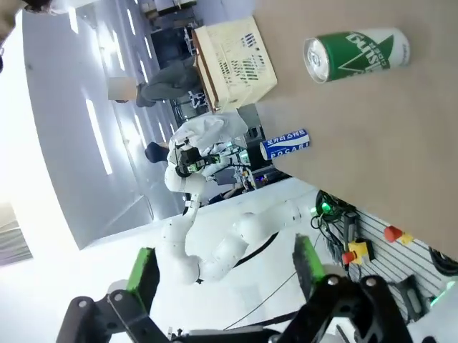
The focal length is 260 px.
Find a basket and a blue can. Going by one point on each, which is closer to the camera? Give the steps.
Basket: pixel (237, 74), depth ≈ 74.1 cm
Blue can: pixel (295, 141), depth ≈ 67.0 cm
Compare the depths: 67.0 < 74.1
Closer to the camera: blue can
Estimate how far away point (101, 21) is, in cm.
399.5
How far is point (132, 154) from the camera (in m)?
4.305
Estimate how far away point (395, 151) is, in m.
0.336
